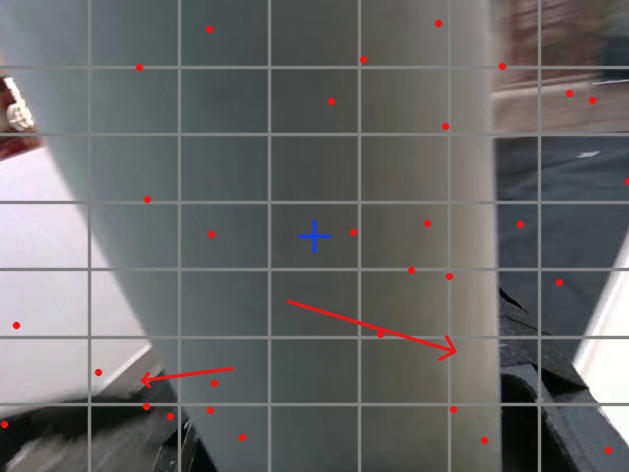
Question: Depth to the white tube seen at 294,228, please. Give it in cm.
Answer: ~4.8 cm

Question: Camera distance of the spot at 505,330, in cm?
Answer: ~6.9 cm

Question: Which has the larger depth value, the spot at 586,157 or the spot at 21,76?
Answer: The spot at 586,157

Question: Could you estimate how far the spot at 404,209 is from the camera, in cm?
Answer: ~5.0 cm

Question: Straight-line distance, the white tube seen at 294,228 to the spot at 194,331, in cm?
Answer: ~2.0 cm

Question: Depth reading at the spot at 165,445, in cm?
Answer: ~6.5 cm

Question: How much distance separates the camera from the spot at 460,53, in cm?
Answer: ~4.7 cm

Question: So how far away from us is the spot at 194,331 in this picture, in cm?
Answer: ~5.4 cm

